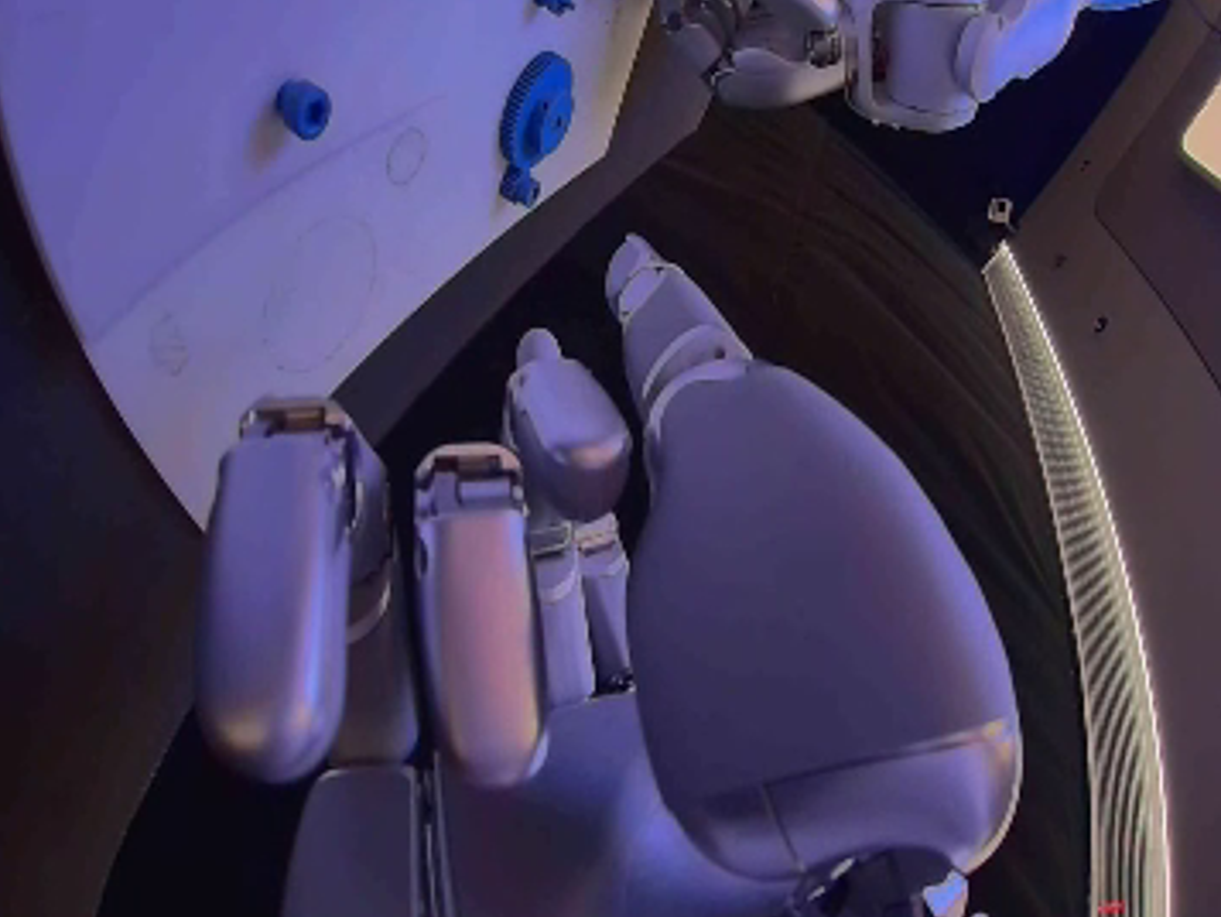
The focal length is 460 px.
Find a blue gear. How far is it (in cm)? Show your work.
Position in the image: (535, 121)
Opposite edges: (511, 165), (563, 61)
Span in pixels = sqrt((563 - 511)**2 + (165 - 61)**2) = 116 px
Real span ~ 6.0 cm
Depth = focal length * real span / span in pixels = 460 * 6.0 / 116 = 23.8 cm
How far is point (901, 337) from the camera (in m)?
1.45
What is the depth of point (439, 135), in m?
0.19
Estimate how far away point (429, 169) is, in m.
0.20
